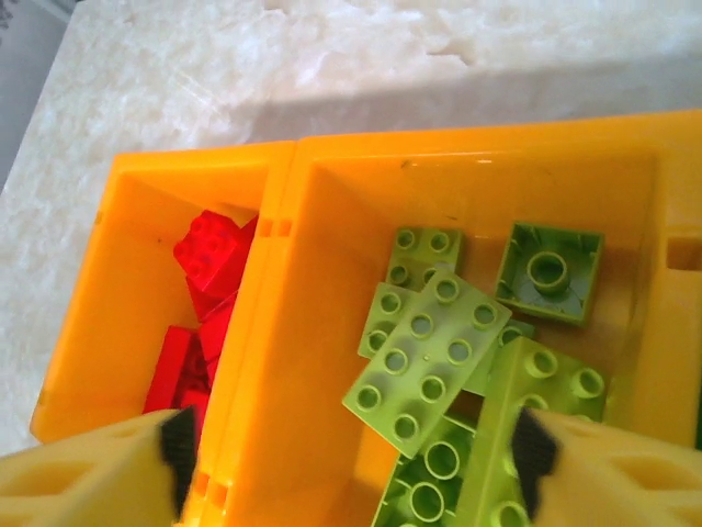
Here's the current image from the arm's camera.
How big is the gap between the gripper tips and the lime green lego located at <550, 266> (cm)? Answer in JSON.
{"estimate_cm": 10.3}
